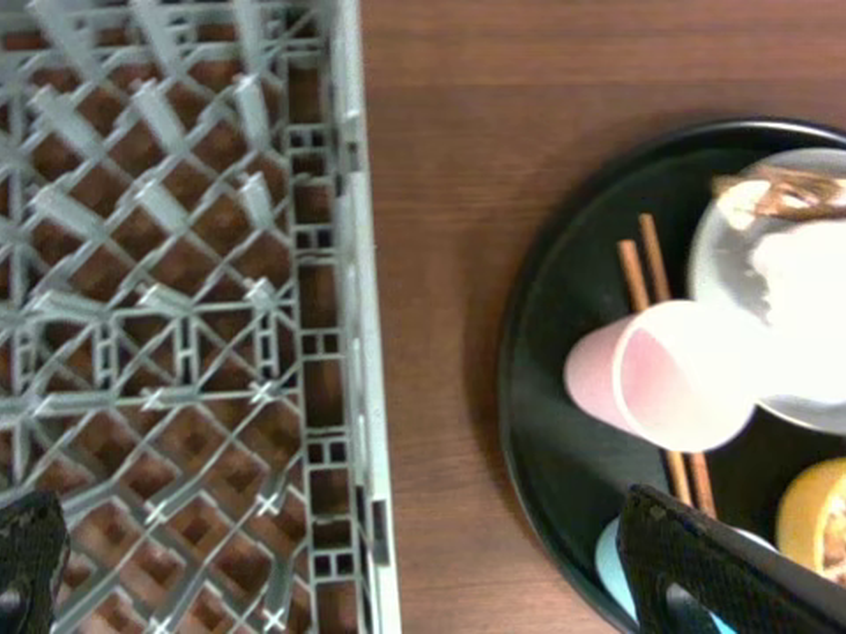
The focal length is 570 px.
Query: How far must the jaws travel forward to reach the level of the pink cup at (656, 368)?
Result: Approximately 204 mm
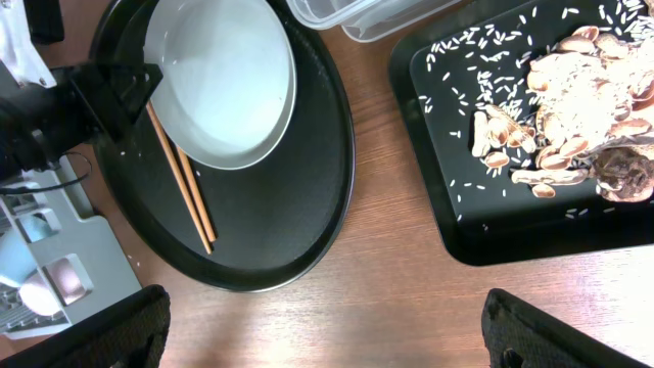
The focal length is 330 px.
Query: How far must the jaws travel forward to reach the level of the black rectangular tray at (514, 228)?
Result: Approximately 167 mm
